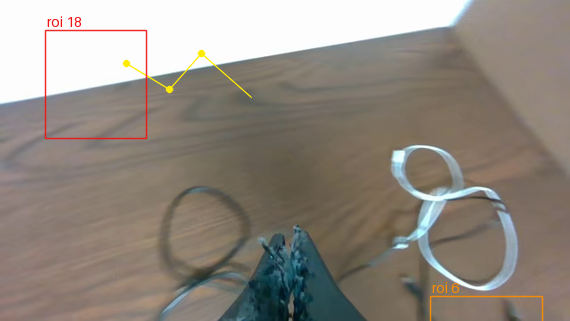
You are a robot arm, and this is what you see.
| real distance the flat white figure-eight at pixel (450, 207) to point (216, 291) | 34.6cm |
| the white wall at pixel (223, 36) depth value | 44.8cm |
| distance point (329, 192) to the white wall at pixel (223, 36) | 28.8cm |
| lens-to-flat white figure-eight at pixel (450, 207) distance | 42.4cm |
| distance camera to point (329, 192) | 41.5cm |
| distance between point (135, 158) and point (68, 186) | 8.9cm |
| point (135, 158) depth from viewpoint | 40.6cm |
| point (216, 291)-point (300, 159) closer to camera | point (216, 291) |
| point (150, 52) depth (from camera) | 42.7cm |
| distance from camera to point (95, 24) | 36.8cm |
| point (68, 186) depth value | 37.8cm |
